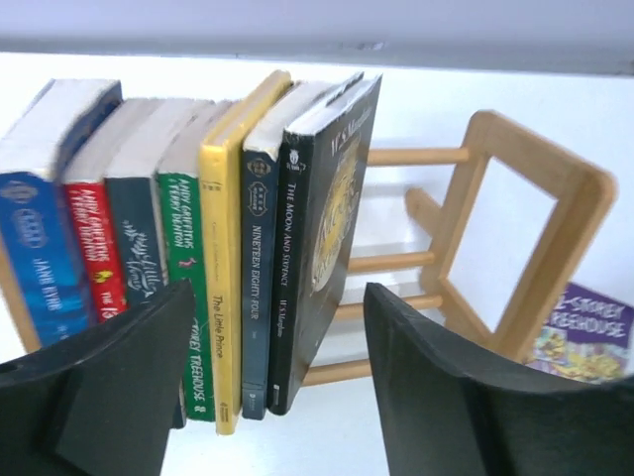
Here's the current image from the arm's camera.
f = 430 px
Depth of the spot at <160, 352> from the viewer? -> Close to 4.4 inches.
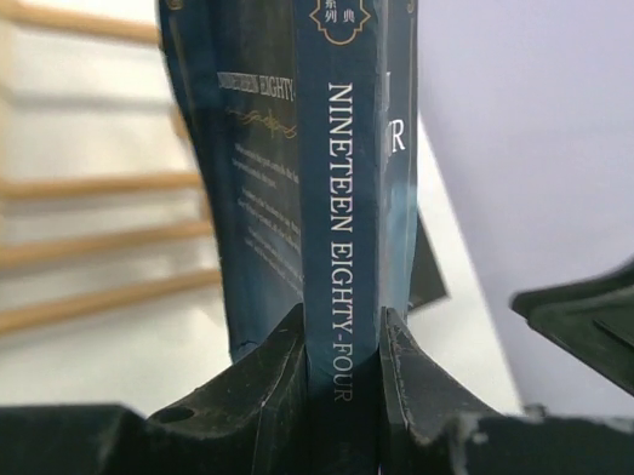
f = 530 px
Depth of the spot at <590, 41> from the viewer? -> Close to 26.4 inches.
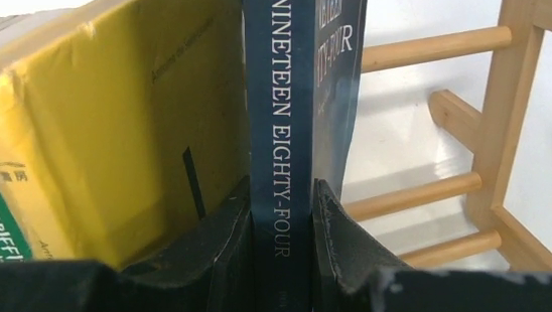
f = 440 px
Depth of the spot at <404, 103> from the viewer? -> Close to 15.3 inches.
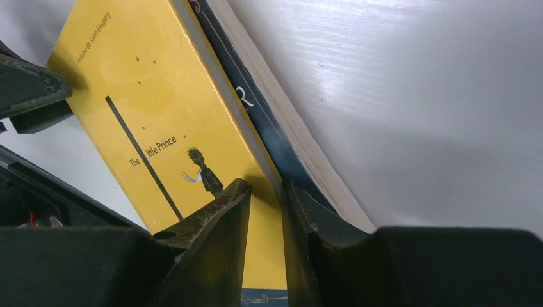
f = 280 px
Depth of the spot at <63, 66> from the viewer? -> Close to 7.9 inches.
